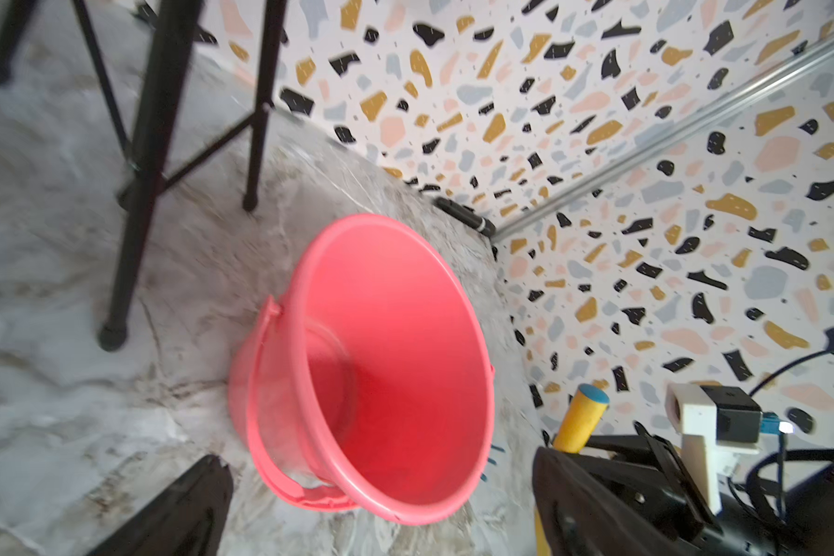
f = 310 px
### Which side of the frame should the arm head for if it wants to touch the orange handle at (277,479): right or left?
Left

### For the slowest grab of the orange handle at (277,479), should the gripper parked at the left or right edge of the picture be used?
Right

